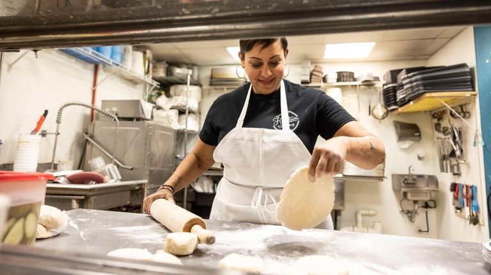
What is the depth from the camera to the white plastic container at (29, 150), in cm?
209.2
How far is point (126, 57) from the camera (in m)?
3.55
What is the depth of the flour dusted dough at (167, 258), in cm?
66.5
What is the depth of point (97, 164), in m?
2.88
